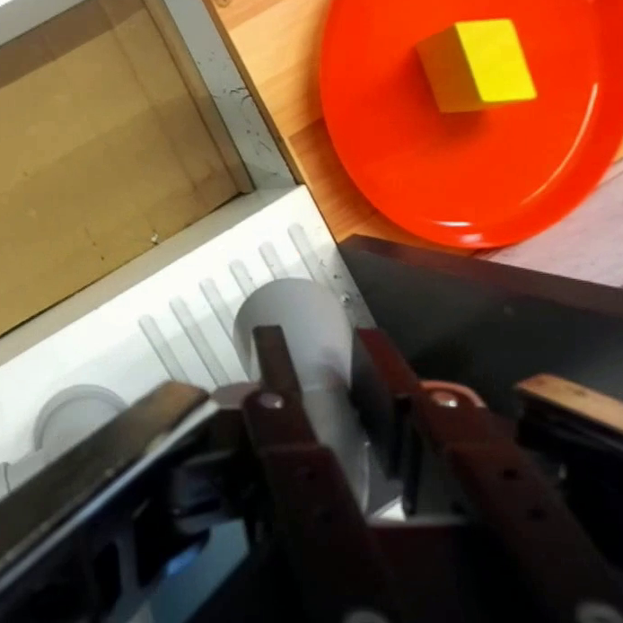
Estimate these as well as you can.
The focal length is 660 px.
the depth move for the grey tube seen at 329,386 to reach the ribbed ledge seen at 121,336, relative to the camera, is farther
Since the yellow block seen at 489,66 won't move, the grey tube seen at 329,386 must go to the right in the image to meet it.
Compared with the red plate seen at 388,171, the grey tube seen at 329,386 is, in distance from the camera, closer.
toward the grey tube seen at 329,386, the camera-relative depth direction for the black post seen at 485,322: closer
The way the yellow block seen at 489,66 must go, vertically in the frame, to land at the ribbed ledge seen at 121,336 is down.
